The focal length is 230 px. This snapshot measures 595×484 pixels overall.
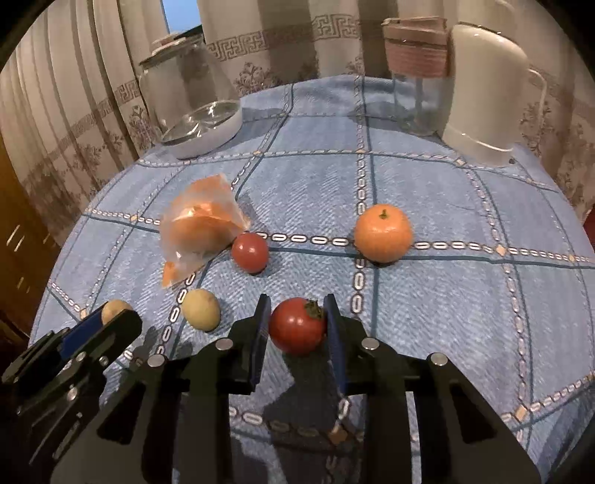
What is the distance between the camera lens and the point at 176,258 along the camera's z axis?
163mm

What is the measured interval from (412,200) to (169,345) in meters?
0.23

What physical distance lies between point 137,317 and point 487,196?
0.31 m

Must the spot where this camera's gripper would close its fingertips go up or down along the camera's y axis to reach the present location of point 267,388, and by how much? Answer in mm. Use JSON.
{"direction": "down", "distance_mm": 47}

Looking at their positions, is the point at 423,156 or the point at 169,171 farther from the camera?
the point at 169,171

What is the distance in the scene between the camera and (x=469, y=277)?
0.13 m

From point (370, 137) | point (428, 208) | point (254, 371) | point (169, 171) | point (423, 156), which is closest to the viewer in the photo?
point (254, 371)

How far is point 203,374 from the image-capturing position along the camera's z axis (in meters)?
0.06

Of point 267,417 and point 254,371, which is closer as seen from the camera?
point 254,371

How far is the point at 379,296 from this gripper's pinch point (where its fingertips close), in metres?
0.05

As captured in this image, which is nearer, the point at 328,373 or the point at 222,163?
the point at 328,373

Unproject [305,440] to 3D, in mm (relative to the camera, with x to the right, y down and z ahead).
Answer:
(6, 106, 89)

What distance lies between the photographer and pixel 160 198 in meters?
0.25

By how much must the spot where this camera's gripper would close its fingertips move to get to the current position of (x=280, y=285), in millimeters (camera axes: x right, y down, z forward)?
(-11, -8, 26)

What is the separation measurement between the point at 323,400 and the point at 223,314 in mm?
87

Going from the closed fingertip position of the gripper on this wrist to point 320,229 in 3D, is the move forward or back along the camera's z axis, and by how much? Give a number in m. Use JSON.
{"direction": "forward", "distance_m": 0.050}

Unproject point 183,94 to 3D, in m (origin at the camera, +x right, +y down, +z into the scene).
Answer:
(-0.189, -0.255, 0.296)

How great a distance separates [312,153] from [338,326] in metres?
0.21

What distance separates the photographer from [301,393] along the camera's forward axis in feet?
0.36

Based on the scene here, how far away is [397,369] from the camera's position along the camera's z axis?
63 millimetres

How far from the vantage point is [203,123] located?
325mm

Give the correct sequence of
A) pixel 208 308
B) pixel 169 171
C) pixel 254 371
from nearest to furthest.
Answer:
pixel 254 371
pixel 208 308
pixel 169 171

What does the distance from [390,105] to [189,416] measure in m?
0.43

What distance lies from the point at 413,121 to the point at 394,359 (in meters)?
0.34

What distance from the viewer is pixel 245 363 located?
7.2 centimetres

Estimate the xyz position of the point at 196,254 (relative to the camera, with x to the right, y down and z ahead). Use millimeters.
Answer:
(-77, 8, 168)

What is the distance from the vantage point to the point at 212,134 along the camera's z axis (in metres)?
0.30
